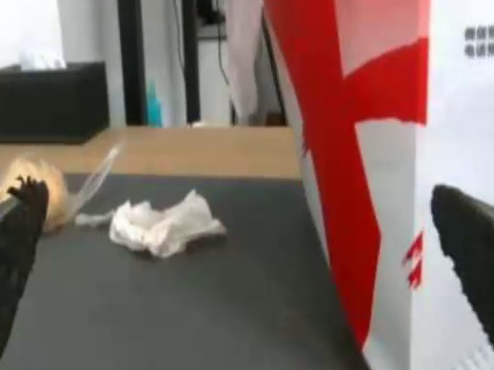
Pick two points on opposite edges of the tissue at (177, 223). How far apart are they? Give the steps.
Real span ≈ 11.0 cm
Opposite edges: (110, 236), (214, 217)
Apparent span = √((214 - 110)² + (236 - 217)²) = 106 px
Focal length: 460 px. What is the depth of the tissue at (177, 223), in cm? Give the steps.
Depth = focal length · real span / apparent span = 460 · 11.0 / 106 = 47.7 cm
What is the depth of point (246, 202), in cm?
55.1
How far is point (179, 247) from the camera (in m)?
0.453
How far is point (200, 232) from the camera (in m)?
0.453
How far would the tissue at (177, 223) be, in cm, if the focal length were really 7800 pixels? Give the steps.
Depth = focal length · real span / apparent span = 7800 · 11.0 / 106 = 809.4 cm
